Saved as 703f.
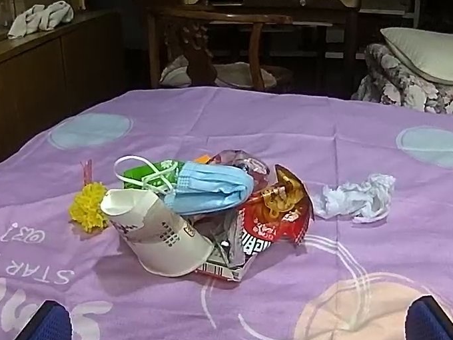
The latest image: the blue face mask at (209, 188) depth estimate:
13 inches
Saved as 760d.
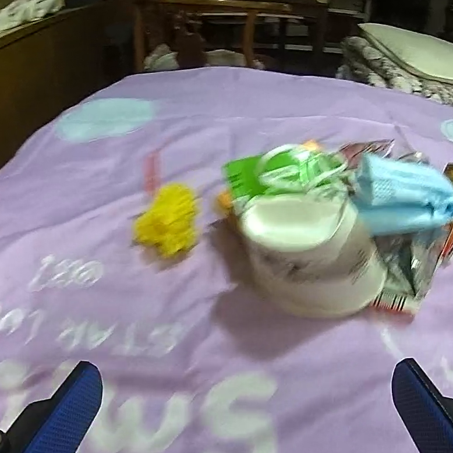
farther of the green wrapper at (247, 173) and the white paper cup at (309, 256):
The green wrapper
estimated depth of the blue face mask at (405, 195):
7 inches
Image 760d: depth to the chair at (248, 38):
37 inches
